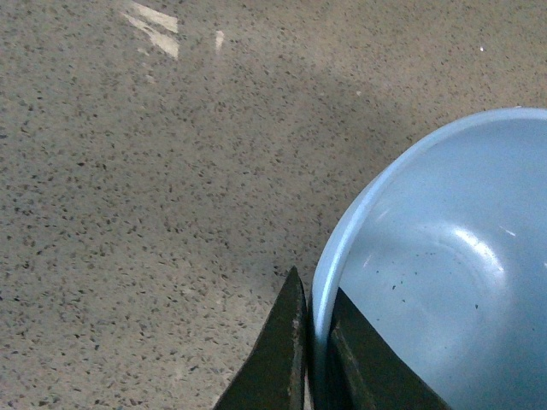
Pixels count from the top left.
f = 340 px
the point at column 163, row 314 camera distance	7 inches.
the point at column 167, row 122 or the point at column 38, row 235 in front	The point at column 38, row 235.
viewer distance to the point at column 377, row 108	9 inches.
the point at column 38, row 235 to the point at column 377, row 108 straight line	8 inches.
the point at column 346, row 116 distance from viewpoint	9 inches.
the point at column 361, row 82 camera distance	9 inches.
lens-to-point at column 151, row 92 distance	8 inches.
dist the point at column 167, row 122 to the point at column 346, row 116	4 inches.
